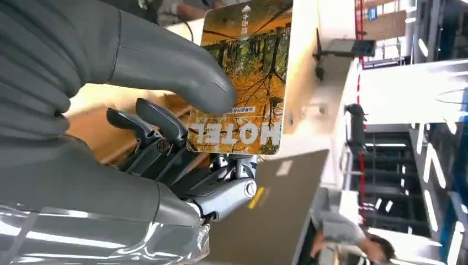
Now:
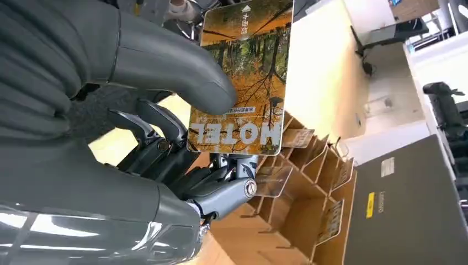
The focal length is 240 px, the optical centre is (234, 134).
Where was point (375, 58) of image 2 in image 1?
[329, 66]
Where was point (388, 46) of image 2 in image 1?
[339, 58]
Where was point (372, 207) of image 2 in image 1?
[257, 200]
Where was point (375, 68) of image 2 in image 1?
[326, 75]
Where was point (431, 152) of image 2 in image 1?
[318, 163]
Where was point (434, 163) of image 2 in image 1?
[315, 173]
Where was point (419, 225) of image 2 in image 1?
[278, 222]
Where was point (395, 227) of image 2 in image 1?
[262, 220]
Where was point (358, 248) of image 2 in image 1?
[229, 232]
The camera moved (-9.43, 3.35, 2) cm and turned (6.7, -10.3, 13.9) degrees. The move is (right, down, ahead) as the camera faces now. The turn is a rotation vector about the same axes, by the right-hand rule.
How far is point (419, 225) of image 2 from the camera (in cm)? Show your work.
Match in image 1: (278, 222)
Lens distortion: small
Corrected for the turn = (278, 222) rotated by (-6.7, 10.3, -13.9) degrees = (354, 241)
Parallax in x = 354 − 419 = -65 px
Pixels from centre = 354 − 234 = 120 px
Depth = (focal length × move right − pixels from centre × move ahead) ÷ parallax = (240 × (-9.43) − 120 × 2) ÷ (-65) = (-2263.2 − 240) ÷ (-65) = -2503.2 ÷ (-65) = 38.5 cm
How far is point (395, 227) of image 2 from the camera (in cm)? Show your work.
Match in image 1: (262, 220)
Lens distortion: small
Corrected for the turn = (262, 220) rotated by (-6.7, 10.3, -13.9) degrees = (335, 242)
Parallax in x = 335 − 395 = -60 px
Pixels from centre = 335 − 234 = 101 px
Depth = (focal length × move right − pixels from centre × move ahead) ÷ parallax = (240 × (-9.43) − 101 × 2) ÷ (-60) = (-2263.2 − 202) ÷ (-60) = -2465.2 ÷ (-60) = 41.1 cm
